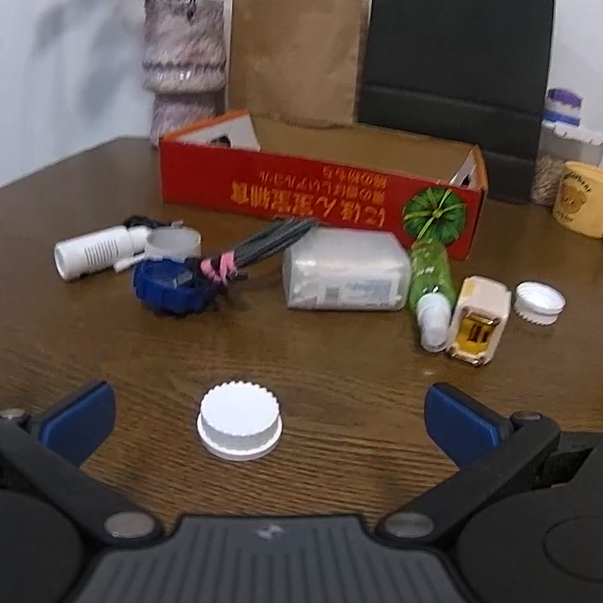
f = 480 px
The white cap at 240,415 is approximately four centimetres in width.
The depth of the red cardboard box at 403,185 is forty-one centimetres.
Depth-wise, of the white cap at 240,415 and the yellow mug at 591,194, the nearer is the white cap.
